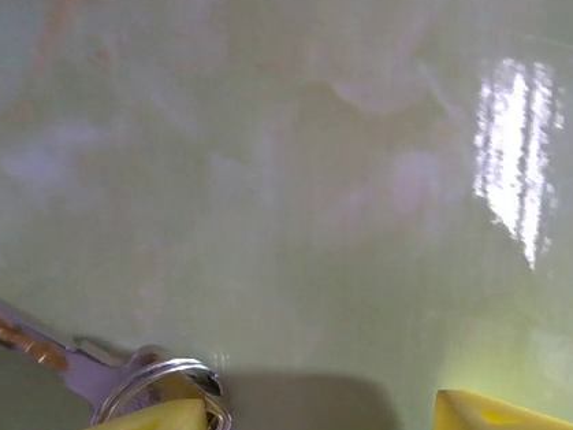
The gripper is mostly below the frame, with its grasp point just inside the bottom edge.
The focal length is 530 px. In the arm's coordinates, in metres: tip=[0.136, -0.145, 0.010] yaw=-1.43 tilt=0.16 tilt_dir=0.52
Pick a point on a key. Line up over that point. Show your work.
Key: at (6, 326)
Spot straight below the gripper: (321, 405)
Gap right in the image ≈ -0.055 m
Gap up in the image ≈ 0.016 m
Image right, in the arm's axes = (cos(yaw), sin(yaw)) = (cos(-1.43), sin(-1.43)) = (0.140, -0.990)
Image up, in the arm's axes = (-sin(yaw), cos(yaw)) = (0.990, 0.140)
Move = gap right * image right + gap up * image up = -0.055 * (0.140, -0.990) + 0.016 * (0.990, 0.140) = (0.008, 0.057) m
Target = tip + move = (0.136, -0.145) + (0.008, 0.057) = (0.144, -0.088) m
Distance to move = sqrt(0.008^2 + 0.057^2) = 0.058 m
Already lined up (within 0.02 m)? 0.058 >= 0.02, so no
